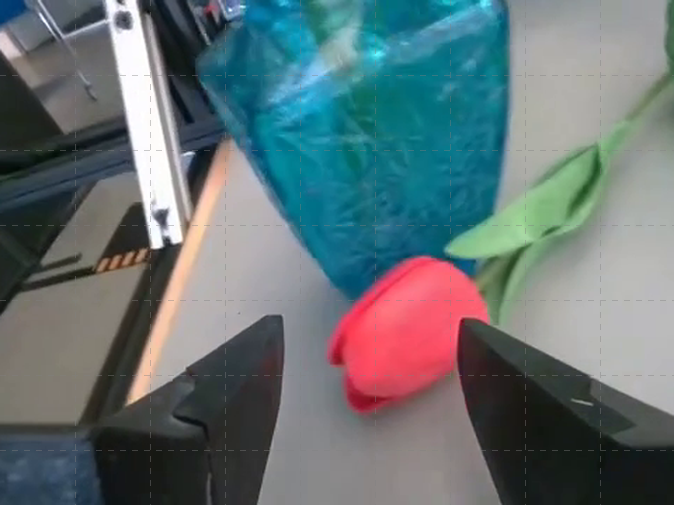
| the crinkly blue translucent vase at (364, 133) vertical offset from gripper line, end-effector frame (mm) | up by 45 |
